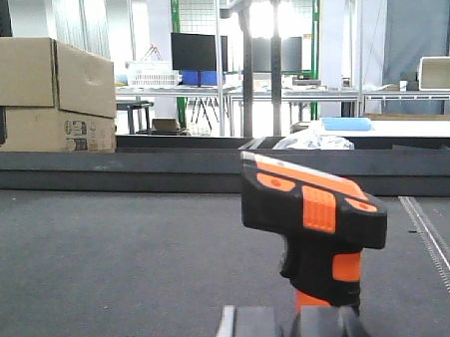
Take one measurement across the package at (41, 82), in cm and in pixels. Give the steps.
Actual size ≈ 21.6 cm
Opposite edges: (41, 38), (41, 151)
Size in the image = 151 − 38 = 113 px
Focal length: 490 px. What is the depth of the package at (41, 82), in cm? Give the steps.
Depth = focal length × actual size ÷ size in the image = 490 × 21.6 ÷ 113 = 93.7 cm
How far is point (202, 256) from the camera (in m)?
0.647
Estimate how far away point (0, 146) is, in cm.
99.7
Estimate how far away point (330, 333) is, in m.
0.106
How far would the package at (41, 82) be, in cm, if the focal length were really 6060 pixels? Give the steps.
Depth = focal length × actual size ÷ size in the image = 6060 × 21.6 ÷ 113 = 1158.4 cm
